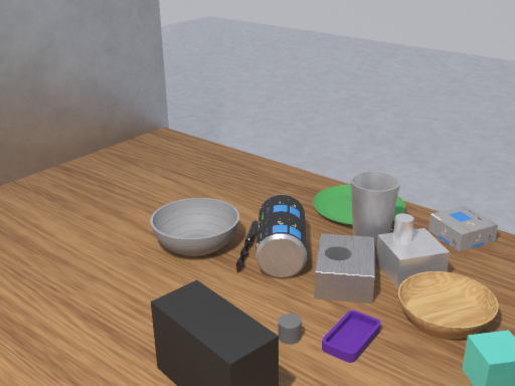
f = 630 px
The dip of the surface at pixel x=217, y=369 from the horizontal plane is 90°.
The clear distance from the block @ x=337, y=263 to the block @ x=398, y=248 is 0.5 centimeters.
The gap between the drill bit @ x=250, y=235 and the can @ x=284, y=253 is 1.2 centimeters.
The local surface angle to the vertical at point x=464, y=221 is 90°.
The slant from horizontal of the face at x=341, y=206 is 0°.
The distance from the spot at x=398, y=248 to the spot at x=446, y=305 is 9.2 centimeters.
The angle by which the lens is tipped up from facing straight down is 64°.
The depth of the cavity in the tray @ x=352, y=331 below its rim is 0.8 centimeters.
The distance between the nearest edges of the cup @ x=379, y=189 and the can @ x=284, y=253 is 6.6 centimeters.
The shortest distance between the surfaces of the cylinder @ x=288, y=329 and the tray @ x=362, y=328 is 2.6 centimeters.
